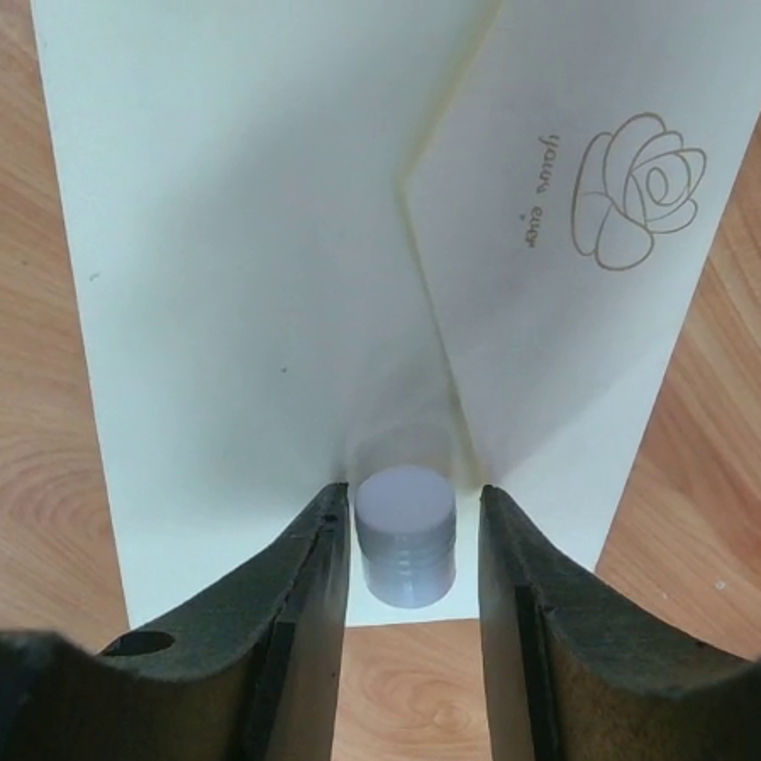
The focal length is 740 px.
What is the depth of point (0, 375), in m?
0.125
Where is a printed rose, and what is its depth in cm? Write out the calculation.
Location: (638, 177)
Edge pixels: (622, 270), (653, 114)
Apparent size = √((653 − 622)² + (270 − 114)²) = 159 px
True size ≈ 2.7 cm
Depth = focal length × true size / apparent size = 740 × 2.7 / 159 = 12.6 cm
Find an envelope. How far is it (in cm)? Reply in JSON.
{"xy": [394, 187], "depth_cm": 11.8}
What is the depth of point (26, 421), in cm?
13.1
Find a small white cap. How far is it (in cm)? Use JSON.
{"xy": [404, 507], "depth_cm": 14.2}
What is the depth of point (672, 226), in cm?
13.1
